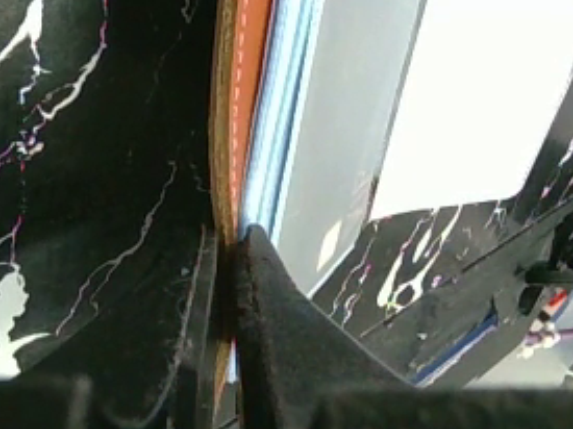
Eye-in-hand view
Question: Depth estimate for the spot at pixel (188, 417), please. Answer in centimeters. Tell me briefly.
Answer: The distance from the camera to the spot at pixel (188, 417) is 7.6cm.

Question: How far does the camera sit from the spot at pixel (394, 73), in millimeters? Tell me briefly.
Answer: The spot at pixel (394, 73) appears at a camera distance of 176mm.

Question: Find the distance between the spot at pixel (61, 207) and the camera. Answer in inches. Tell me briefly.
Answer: The spot at pixel (61, 207) appears at a camera distance of 5.6in.

